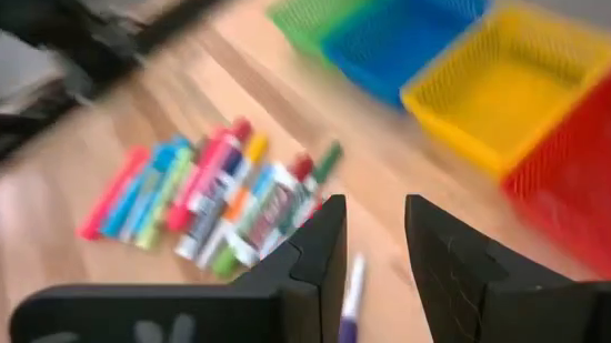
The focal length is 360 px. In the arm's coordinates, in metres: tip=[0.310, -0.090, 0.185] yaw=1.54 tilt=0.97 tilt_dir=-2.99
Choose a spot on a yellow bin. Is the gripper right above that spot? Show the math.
Yellow bin: pixel (503, 83)
Spot straight below the gripper: (424, 314)
Gap right in the picture ≈ 0.106 m
Gap up in the picture ≈ 0.211 m
Picture right, in the arm's axes = (cos(yaw), sin(yaw)) = (cos(1.54), sin(1.54)) = (0.031, 1.000)
Picture up, in the arm's axes = (-sin(yaw), cos(yaw)) = (-1.000, 0.031)
Move = gap right × picture right + gap up × picture up = 0.106 × (0.031, 1.000) + 0.211 × (-1.000, 0.031) = (-0.208, 0.113) m
Goal = tip + move = (0.310, -0.090) + (-0.208, 0.113) = (0.102, 0.023) m
Distance to move = √((-0.208)² + 0.113²) = 0.237 m
Lined up (within 0.02 m)? 0.237 ≥ 0.02, so no
